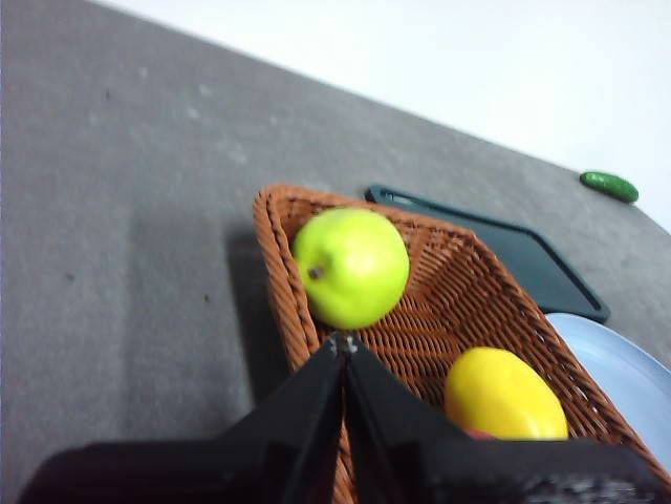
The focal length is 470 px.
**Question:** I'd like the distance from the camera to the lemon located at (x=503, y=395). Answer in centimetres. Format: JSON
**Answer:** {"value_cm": 24.0}

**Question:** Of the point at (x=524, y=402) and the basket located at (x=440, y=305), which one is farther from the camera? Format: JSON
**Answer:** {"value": "basket located at (x=440, y=305)"}

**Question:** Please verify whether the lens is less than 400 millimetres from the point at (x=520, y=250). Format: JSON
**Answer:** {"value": false}

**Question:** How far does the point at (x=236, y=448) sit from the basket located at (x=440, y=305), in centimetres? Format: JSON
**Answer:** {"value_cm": 33.4}

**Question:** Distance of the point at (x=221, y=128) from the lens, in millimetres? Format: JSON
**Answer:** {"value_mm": 488}

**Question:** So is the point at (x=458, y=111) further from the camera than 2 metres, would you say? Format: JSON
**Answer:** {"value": false}

